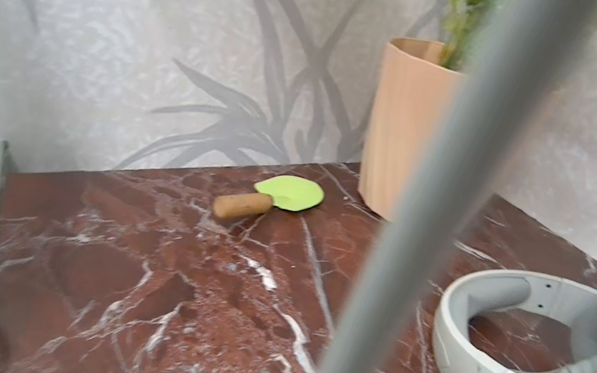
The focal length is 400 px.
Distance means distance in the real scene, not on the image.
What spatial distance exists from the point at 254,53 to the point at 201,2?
0.10 m

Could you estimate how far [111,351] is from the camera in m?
0.28

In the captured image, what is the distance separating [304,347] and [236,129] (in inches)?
15.55

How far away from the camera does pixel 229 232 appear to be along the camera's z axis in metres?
0.44

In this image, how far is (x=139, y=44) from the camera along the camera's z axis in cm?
52.9

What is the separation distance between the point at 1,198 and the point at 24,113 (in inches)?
5.57

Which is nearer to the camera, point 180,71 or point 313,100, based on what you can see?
point 180,71

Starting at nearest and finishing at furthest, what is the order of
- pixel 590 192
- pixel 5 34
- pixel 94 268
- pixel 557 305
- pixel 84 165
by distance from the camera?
pixel 94 268
pixel 557 305
pixel 5 34
pixel 84 165
pixel 590 192

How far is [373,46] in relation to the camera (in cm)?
69.9

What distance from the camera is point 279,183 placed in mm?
547

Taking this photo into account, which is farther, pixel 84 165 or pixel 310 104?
pixel 310 104

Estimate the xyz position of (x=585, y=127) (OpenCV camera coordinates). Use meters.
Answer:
(0.407, -0.072, 0.640)

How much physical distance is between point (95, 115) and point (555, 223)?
69.5 cm

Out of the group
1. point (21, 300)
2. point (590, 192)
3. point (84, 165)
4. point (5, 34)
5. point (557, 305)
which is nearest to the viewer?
point (21, 300)

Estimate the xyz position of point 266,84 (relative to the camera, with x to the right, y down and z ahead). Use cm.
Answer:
(-5.3, -14.1, 63.9)

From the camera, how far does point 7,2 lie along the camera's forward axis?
44.7cm

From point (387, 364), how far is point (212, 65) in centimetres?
43.7

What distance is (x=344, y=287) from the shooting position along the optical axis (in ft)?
1.33

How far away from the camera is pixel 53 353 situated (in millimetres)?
265

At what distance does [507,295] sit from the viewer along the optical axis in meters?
0.40

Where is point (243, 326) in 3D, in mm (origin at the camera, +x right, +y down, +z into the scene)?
(-48, 113, 330)

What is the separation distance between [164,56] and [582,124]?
1.966 ft

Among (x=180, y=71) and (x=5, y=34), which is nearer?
(x=5, y=34)
